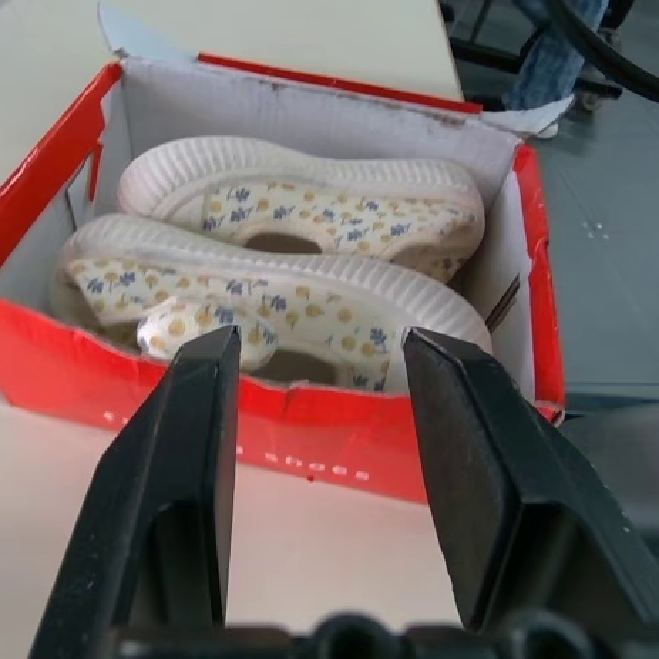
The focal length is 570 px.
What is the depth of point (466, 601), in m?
0.07
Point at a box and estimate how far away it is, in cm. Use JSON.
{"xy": [350, 439], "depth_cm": 18.9}
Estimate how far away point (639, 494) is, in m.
0.36
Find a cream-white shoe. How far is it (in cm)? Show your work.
Location: (236, 190)
Endpoints: (129, 167), (483, 227)
Size in pixels = sqrt((483 - 129)^2 + (227 - 167)^2) = 359 px
Actual size: about 15.0 cm
Depth = focal length * actual size / size in pixels = 570 * 15.0 / 359 = 23.8 cm
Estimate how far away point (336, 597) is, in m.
0.20
